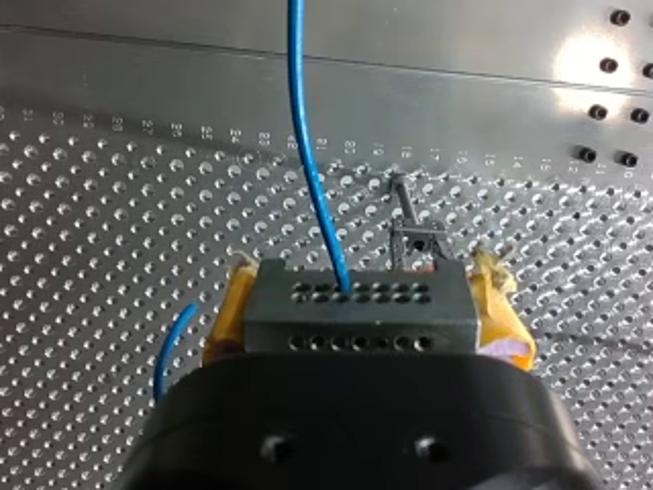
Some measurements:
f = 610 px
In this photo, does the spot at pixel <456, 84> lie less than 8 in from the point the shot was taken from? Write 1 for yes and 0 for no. 0
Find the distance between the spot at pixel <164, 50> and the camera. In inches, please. 18.1 in
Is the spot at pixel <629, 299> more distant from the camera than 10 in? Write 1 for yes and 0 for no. 1
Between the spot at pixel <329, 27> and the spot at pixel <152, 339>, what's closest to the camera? the spot at pixel <329, 27>
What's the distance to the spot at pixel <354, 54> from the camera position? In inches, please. 17.9 in
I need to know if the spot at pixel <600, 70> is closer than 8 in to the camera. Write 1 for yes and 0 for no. 0
